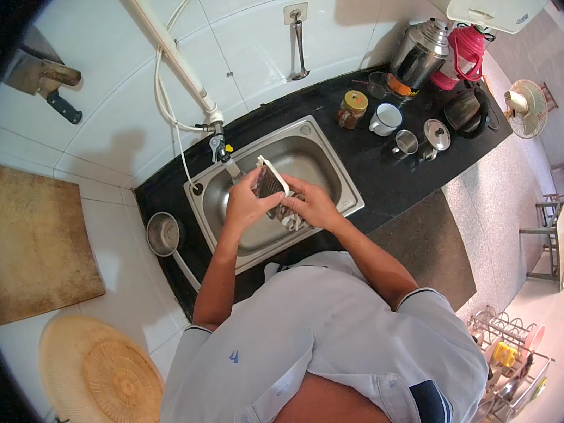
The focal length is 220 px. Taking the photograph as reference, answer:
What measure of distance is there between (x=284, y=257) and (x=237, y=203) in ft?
1.241

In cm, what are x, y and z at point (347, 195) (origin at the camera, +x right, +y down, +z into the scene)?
(20.5, -4.9, 65.4)

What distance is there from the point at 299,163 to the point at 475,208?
146.9 centimetres

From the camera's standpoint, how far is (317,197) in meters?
0.414

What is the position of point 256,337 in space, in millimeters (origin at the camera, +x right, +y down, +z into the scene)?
(-37, 164, 248)

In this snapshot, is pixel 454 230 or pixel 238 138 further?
pixel 454 230

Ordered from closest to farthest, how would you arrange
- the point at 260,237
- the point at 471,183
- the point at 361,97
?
the point at 361,97
the point at 260,237
the point at 471,183

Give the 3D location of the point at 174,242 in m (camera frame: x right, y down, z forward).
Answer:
(-0.377, 0.105, 0.679)

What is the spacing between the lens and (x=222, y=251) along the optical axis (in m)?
0.394

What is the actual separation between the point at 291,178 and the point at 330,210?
105 mm

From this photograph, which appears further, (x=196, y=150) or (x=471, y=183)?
(x=471, y=183)

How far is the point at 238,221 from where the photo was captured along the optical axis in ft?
1.324

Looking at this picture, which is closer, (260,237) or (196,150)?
(196,150)

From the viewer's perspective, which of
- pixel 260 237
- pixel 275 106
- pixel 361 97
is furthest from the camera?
pixel 260 237

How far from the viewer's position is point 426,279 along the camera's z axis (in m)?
1.206

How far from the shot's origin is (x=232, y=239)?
40.0cm

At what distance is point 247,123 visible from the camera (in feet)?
2.237

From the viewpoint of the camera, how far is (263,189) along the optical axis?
51.7 cm

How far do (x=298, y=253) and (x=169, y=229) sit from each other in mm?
462

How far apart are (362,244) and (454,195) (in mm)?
1401

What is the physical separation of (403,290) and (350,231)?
167mm

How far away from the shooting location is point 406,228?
1.234m

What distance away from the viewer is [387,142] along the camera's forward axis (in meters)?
0.676
